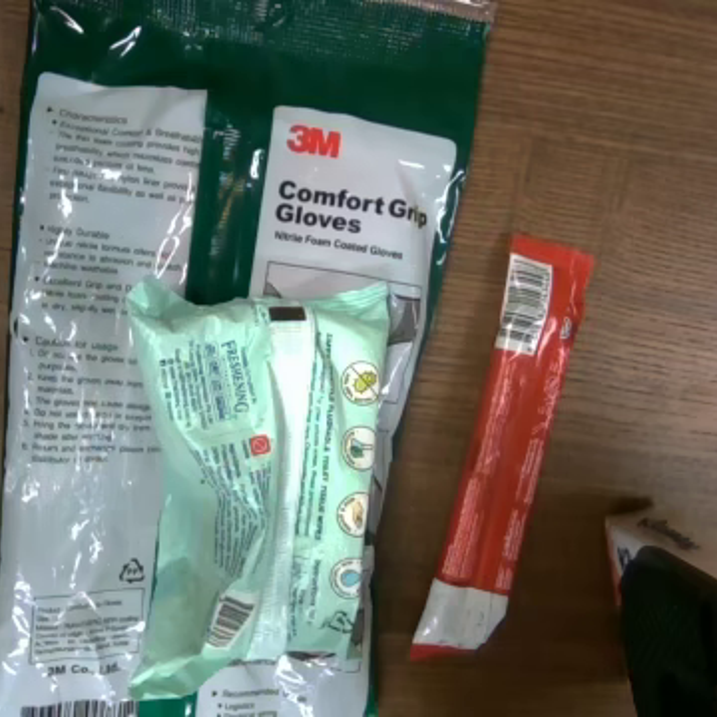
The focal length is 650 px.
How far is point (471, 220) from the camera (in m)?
0.223
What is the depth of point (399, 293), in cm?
20.5
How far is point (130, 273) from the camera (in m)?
0.194
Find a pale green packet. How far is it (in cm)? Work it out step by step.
Location: (257, 365)
Edge pixels: (257, 299), (257, 658)
Size in pixels = 658 - 299 = 359 px
Physical size ≈ 10.8 cm
Depth = focal length · physical size / size in pixels = 650 · 10.8 / 359 = 19.6 cm
